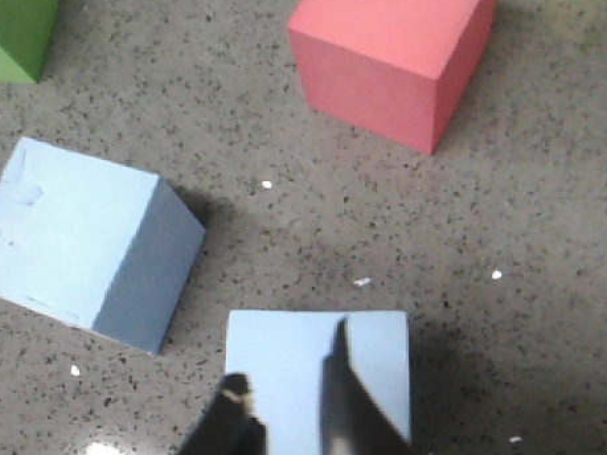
The camera sees the spot at [173, 397] at a depth of 0.265 m.
The camera sees the spot at [254, 381] at a depth of 0.203 m.
The Euclidean distance from the spot at [556, 382] to the spot at [405, 217] measures 0.086 m.
The camera is separated from the spot at [405, 217] by 0.277 m.
Of the spot at [131, 206] and the spot at [373, 179], the lower depth value goes to the spot at [131, 206].
Between the spot at [556, 382] and the spot at [19, 117], the lens is nearest to the spot at [556, 382].
